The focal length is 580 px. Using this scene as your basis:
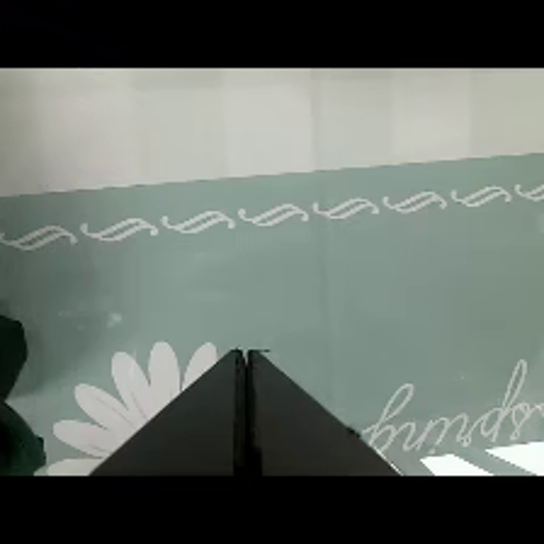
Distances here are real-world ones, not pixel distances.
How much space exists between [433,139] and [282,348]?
12.1 centimetres

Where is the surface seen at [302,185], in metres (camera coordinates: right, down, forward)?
(0.022, -0.044, 0.266)

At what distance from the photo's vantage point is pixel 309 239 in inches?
10.67

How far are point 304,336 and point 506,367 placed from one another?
111mm

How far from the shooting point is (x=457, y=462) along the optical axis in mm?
309

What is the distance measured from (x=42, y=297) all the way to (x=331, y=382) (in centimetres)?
14.1

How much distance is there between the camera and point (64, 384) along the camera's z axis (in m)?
0.26

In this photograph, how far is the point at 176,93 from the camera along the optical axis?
0.813 ft

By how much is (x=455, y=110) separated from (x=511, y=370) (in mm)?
137

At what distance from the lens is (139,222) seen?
25.5 cm

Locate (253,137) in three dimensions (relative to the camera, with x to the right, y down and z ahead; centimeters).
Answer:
(0.0, -6.4, 25.8)

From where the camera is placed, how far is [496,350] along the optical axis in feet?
0.99

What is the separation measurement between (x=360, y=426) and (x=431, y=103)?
0.526ft

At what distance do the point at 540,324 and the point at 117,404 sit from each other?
21.7cm

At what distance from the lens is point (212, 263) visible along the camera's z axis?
0.867ft

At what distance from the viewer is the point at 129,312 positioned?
10.28 inches

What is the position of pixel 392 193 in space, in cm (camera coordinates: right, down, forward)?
(6.5, -4.2, 27.4)

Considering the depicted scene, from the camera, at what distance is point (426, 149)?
0.897ft
